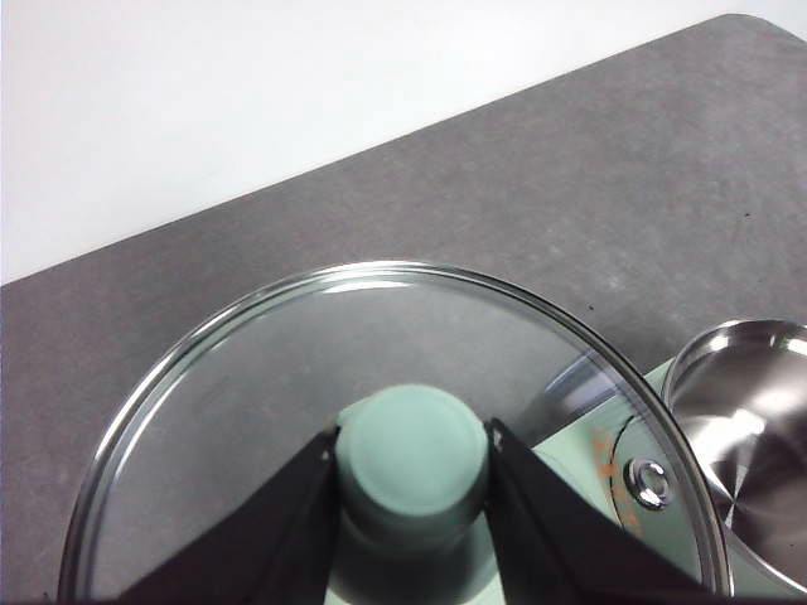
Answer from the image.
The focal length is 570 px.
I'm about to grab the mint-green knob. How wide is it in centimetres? 2.7 centimetres
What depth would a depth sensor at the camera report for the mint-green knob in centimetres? 10.8 centimetres
